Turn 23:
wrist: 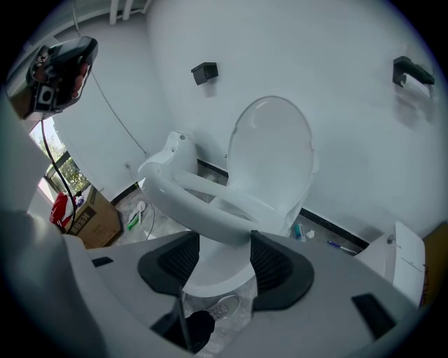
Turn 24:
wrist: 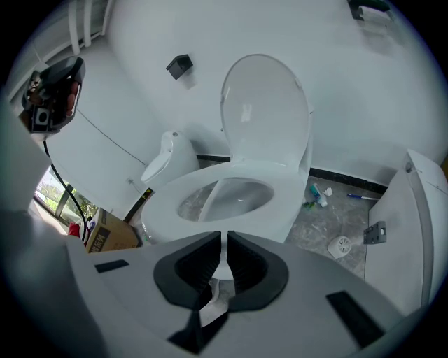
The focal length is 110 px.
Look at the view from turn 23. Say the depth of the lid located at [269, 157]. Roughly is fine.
357 millimeters
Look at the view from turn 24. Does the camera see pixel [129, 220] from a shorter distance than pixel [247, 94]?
No
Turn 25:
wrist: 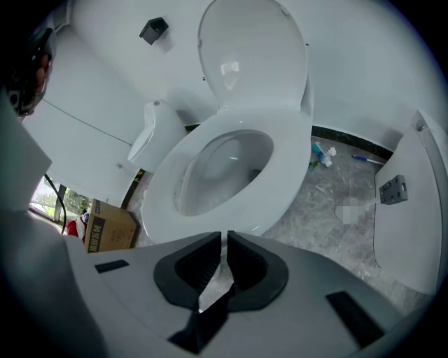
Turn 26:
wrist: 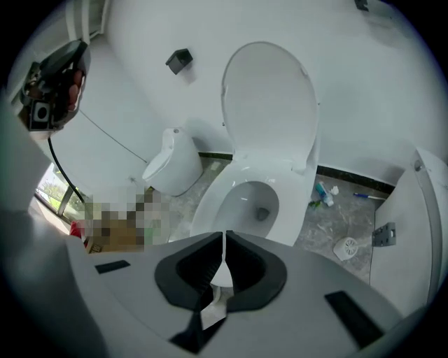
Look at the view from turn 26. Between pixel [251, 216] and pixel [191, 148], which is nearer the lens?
Pixel [251, 216]
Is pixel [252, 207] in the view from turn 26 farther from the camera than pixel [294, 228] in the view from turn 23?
No
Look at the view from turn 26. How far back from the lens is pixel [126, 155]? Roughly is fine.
1119 millimeters
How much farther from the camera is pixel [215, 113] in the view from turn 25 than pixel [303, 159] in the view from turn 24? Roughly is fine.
567 millimeters
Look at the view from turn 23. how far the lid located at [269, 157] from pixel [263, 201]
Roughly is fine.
197 millimeters
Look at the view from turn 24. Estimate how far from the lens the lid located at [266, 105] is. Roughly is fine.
305 millimeters
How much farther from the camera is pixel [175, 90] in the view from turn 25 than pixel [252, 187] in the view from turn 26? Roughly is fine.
332 millimeters
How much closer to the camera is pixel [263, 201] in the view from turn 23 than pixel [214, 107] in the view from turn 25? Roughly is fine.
403 millimeters
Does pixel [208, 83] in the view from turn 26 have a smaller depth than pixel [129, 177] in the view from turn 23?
Yes
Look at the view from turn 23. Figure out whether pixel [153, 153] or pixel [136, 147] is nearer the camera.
Pixel [136, 147]
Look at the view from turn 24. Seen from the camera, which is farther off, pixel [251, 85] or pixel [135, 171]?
Pixel [135, 171]
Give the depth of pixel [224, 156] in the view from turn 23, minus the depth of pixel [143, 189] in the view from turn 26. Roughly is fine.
-320 millimeters
